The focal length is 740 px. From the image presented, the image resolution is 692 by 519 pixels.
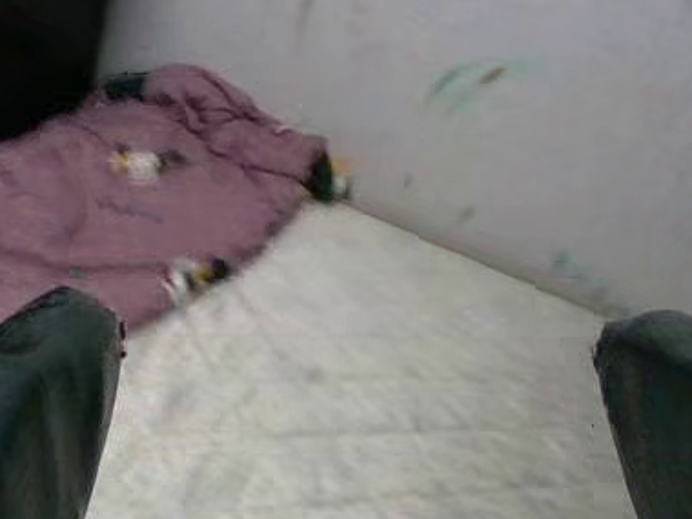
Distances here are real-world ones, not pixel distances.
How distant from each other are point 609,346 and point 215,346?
775 mm

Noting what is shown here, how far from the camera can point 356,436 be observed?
0.788 meters

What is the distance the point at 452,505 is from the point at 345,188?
774mm

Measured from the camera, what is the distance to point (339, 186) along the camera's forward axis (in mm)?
1390

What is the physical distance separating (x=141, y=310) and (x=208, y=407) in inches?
6.44

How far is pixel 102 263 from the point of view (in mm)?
881

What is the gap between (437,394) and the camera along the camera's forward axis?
91.8 cm

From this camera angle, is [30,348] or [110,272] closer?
[30,348]

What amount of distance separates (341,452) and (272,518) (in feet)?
0.427

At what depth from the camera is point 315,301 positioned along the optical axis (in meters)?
1.031

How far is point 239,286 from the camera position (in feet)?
3.277

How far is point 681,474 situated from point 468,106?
4.222 ft

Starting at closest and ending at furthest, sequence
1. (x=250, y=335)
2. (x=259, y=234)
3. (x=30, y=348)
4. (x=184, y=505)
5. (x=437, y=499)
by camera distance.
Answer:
(x=30, y=348)
(x=184, y=505)
(x=437, y=499)
(x=250, y=335)
(x=259, y=234)

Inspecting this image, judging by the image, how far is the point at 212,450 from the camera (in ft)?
2.282

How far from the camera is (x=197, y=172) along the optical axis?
3.976ft

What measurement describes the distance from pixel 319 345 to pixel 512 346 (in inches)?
12.89

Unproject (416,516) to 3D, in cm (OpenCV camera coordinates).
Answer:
(6.7, 24.7, 70.7)

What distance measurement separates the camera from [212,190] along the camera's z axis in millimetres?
1171

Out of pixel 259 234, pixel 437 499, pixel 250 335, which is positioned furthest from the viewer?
pixel 259 234

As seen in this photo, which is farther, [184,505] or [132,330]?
[132,330]

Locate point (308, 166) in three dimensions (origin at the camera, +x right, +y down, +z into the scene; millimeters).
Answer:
(-66, -160, 1301)

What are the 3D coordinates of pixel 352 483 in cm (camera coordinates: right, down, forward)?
(0.6, 21.9, 71.8)
